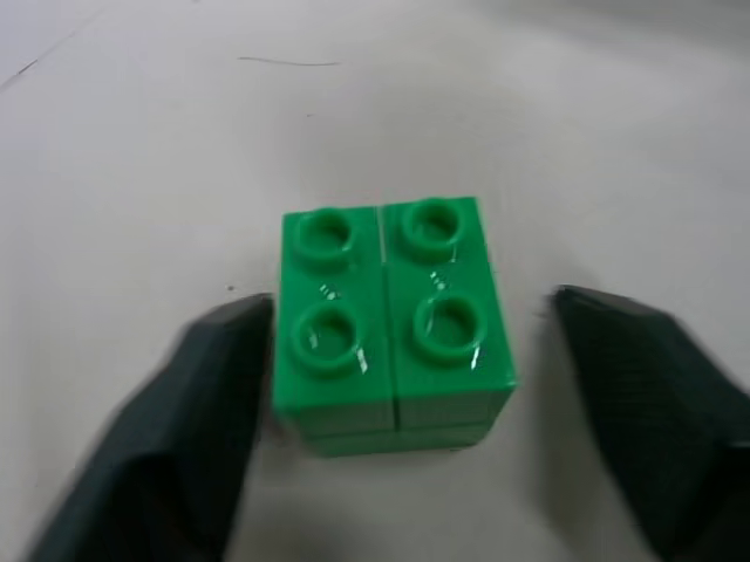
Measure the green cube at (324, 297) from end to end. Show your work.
True span ~ 3.9 cm
Opposite edges: (317, 210), (336, 433)
Apparent span = sqrt((336 - 317)**2 + (433 - 210)**2) = 224 px
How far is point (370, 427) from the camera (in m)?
0.077
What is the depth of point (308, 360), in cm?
6.7
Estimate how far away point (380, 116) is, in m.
0.133
